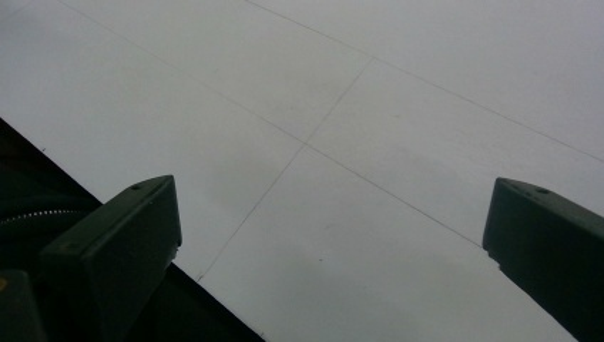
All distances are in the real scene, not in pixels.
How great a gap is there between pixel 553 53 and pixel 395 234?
0.190m

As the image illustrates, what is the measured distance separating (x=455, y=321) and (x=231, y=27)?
26.6cm

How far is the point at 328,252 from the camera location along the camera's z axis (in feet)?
0.597

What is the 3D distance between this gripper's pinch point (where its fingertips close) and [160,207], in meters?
0.056

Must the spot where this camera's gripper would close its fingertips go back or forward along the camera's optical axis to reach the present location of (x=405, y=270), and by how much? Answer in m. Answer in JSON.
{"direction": "forward", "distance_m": 0.063}

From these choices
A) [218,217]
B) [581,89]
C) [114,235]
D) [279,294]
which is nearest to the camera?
[114,235]

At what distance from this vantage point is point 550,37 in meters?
0.238

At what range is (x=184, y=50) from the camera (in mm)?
255

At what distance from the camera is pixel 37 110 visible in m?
0.238

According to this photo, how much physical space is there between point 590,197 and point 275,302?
0.198 metres

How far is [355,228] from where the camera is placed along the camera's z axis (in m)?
0.187

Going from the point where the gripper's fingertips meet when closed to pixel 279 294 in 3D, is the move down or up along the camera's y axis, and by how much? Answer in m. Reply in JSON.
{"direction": "down", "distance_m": 0.063}

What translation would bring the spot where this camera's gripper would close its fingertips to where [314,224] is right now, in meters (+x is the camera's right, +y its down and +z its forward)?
(-0.001, 0.026, 0.077)

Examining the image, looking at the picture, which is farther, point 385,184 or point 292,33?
point 292,33

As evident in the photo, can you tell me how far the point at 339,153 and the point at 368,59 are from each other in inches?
3.37

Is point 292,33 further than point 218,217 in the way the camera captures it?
Yes

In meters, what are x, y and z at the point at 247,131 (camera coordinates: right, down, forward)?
(-0.038, -0.027, 0.219)

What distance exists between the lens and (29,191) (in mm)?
212

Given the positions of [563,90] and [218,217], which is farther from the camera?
[563,90]

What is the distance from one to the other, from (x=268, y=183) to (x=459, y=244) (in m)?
0.121

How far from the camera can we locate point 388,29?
251 mm

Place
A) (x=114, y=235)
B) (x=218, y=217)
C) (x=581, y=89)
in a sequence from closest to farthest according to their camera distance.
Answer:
(x=114, y=235), (x=218, y=217), (x=581, y=89)

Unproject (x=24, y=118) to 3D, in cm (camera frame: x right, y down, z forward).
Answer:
(-21.1, -3.9, 23.5)

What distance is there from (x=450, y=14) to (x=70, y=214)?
0.319 m

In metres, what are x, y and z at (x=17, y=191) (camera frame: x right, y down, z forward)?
(-0.195, 0.015, 0.211)

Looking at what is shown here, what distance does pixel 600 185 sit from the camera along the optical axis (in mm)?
188

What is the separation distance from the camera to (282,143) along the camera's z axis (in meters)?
0.214
